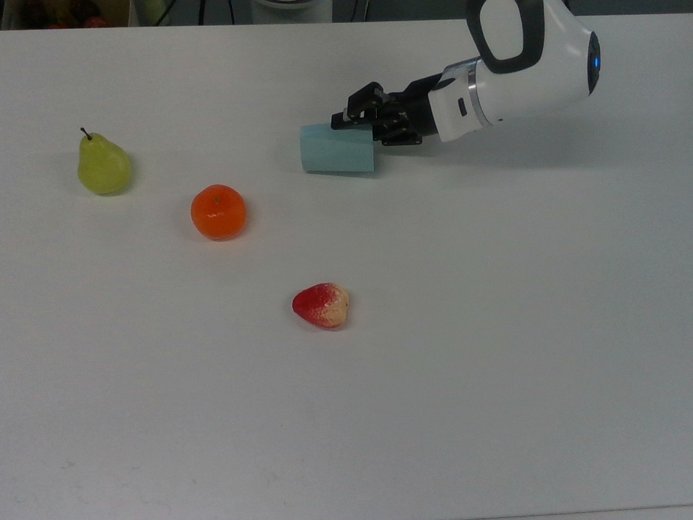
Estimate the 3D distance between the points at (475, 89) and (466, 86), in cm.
1.1
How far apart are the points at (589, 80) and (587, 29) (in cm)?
5.6
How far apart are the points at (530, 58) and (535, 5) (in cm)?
5.7
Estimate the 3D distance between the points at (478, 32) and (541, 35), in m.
0.069
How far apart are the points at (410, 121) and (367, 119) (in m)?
0.066
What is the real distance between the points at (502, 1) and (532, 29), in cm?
4.6
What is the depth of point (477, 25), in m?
0.733
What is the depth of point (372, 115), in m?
0.888
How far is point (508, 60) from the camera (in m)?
0.735
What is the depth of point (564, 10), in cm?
72.1
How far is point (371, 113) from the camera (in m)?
0.883
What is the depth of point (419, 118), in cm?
83.8
